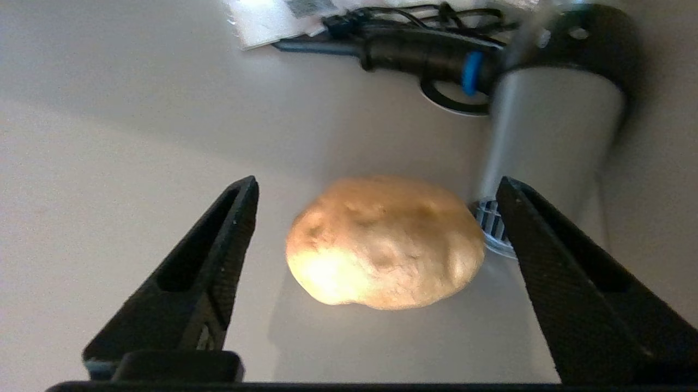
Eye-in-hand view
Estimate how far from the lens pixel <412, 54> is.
Around 10.9 inches.
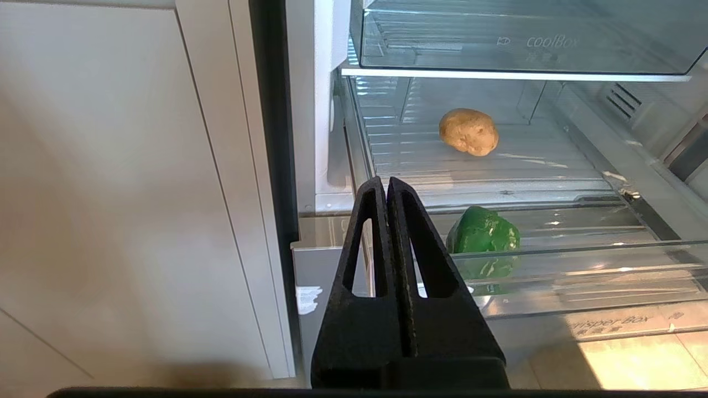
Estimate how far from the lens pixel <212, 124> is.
Around 18.6 inches.
